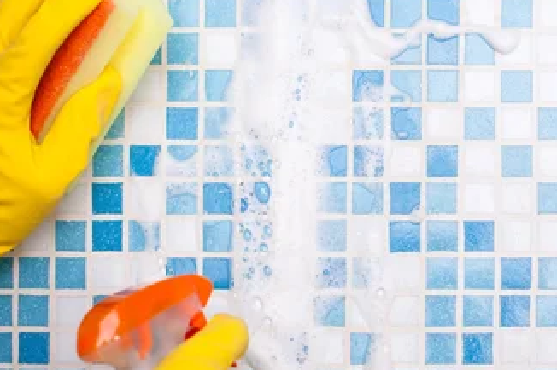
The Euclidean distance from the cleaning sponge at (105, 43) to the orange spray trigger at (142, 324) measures 175 mm.
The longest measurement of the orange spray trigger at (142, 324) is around 84 mm.
